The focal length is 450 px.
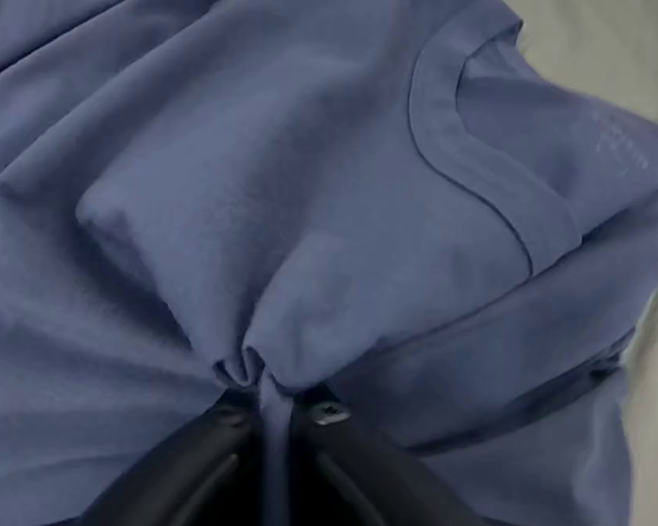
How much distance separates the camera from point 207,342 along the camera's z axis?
101 mm

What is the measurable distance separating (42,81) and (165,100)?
1.85 inches

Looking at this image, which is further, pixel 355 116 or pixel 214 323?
pixel 355 116

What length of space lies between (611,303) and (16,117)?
209 mm

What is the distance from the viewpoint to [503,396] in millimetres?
136

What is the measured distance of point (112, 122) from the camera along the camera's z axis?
0.12 meters

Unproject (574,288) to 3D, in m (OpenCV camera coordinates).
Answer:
(0.081, 0.010, 0.137)

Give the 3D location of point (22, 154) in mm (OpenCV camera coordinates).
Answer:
(-88, -29, 106)

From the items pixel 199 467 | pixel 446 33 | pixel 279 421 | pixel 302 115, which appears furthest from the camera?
pixel 446 33

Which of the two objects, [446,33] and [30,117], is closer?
[30,117]

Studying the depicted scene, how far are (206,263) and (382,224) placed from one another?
50 millimetres

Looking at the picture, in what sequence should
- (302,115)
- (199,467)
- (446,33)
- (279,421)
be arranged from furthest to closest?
1. (446,33)
2. (302,115)
3. (279,421)
4. (199,467)

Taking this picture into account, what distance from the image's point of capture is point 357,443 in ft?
0.28

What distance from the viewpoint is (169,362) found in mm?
109

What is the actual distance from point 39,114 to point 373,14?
0.394 feet

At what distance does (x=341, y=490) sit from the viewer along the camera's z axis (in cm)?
7.5

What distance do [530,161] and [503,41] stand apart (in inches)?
2.35

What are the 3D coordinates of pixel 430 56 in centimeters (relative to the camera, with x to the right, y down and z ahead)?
(3.9, -7.4, 15.0)

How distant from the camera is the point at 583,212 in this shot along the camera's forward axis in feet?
0.46

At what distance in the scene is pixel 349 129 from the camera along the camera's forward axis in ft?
0.43

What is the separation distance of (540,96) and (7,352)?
0.649ft

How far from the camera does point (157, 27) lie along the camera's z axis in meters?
0.13

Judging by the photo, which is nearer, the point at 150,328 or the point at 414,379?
the point at 150,328
